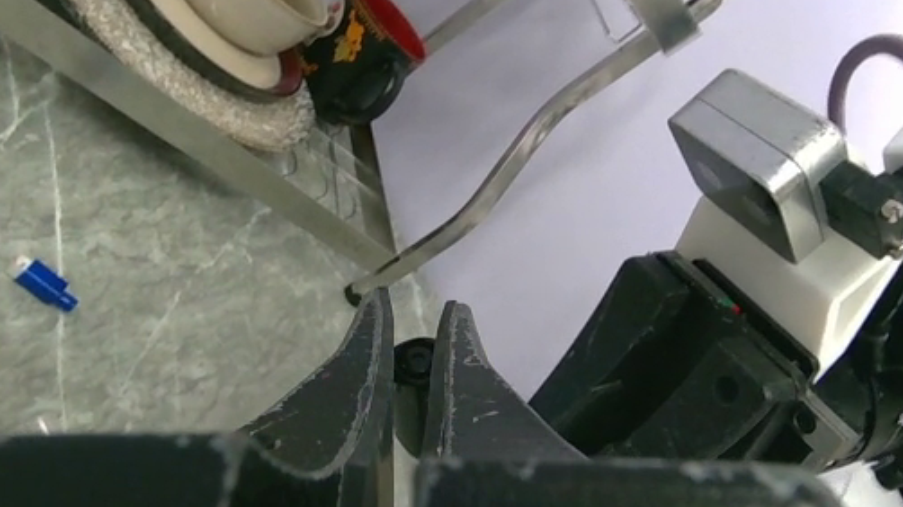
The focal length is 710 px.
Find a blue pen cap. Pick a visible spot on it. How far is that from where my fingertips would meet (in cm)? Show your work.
Where the fingertips would meet: pixel (428, 316), depth ~ 14.9 cm
Blue pen cap: pixel (45, 284), depth ~ 38.9 cm
Forward = object depth - fingertip depth = 38.9 - 14.9 = 24.0 cm
Right of the fingertips ~ -22.3 cm
Down from the fingertips ~ 1.1 cm
Distance = sqrt(forward**2 + right**2 + down**2) = sqrt(24.0**2 + (-22.3)**2 + 1.1**2) = 32.8 cm
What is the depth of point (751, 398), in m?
0.178
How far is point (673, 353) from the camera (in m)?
0.211
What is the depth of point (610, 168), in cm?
75.4
